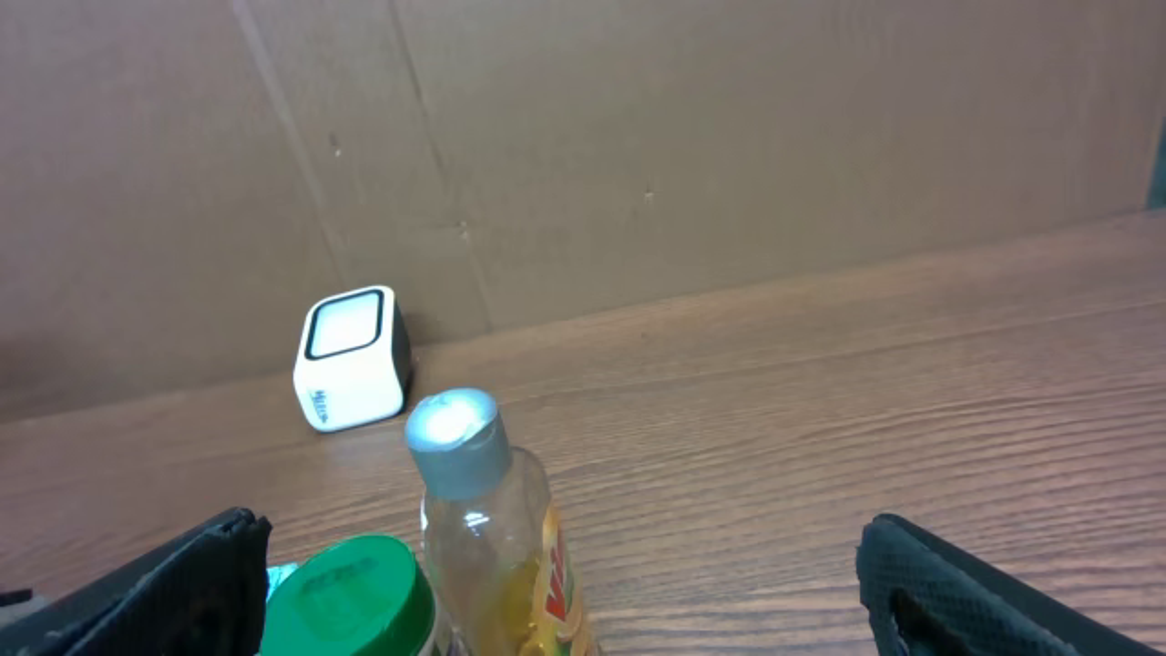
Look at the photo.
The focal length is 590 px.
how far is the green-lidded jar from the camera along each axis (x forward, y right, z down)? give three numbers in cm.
[23.3, -9.0, 11.2]
